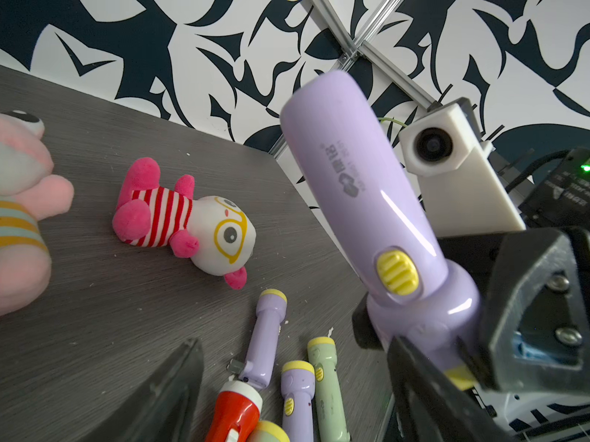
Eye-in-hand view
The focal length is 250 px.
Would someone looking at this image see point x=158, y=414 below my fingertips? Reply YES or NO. YES.
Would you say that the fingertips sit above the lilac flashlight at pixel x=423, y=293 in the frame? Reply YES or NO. NO.
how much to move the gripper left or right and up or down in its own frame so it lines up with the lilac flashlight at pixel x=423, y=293 48 millimeters to the right / 22 millimeters up.
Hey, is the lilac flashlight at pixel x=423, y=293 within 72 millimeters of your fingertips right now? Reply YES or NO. YES.
